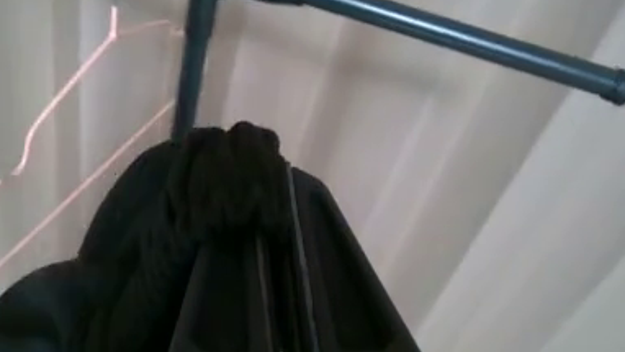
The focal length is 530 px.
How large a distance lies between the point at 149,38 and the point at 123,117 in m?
0.13

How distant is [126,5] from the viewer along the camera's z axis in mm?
657

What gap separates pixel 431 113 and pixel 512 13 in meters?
0.14

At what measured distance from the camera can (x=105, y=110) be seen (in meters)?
0.74

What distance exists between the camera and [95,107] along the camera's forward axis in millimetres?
734

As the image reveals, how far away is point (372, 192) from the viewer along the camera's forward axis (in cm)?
77.6

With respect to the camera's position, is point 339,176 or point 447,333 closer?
point 339,176

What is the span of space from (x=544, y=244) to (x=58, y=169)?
0.75 meters

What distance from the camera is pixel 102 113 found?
74.1 centimetres

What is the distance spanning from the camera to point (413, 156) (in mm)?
738

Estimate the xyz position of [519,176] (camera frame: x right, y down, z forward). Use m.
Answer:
(0.260, 0.001, 0.732)

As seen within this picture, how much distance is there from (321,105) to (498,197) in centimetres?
26.6

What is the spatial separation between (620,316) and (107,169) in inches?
31.69

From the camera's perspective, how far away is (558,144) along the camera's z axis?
702mm

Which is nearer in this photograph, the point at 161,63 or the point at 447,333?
the point at 161,63

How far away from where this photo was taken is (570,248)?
0.79 meters

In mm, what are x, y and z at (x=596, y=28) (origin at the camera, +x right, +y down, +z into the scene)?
(294, -154, 622)

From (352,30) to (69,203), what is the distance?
1.787 feet

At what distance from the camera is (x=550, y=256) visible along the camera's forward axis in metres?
0.80

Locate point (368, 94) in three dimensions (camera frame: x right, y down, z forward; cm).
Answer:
(6.7, -10.3, 70.1)
